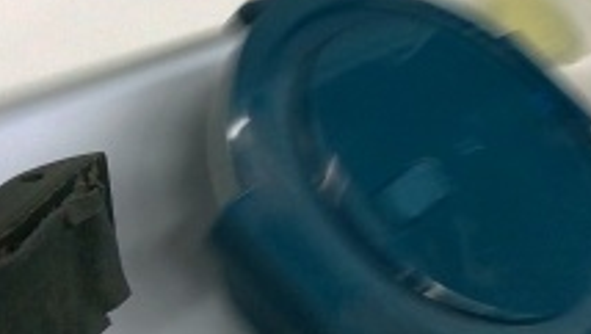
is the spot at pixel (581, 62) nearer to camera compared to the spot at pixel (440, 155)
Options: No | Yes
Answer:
No
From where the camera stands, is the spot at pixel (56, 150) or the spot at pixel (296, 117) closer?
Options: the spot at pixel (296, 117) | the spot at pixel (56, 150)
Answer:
the spot at pixel (296, 117)
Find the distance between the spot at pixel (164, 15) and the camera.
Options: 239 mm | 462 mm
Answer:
239 mm
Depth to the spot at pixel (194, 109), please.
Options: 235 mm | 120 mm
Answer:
235 mm
